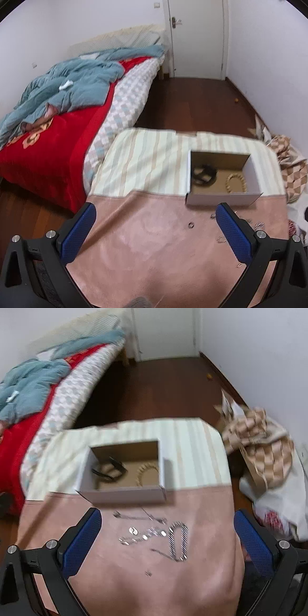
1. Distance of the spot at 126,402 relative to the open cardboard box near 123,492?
123.4 centimeters
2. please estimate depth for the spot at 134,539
30.0 centimeters
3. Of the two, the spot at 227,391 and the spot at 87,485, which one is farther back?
The spot at 227,391
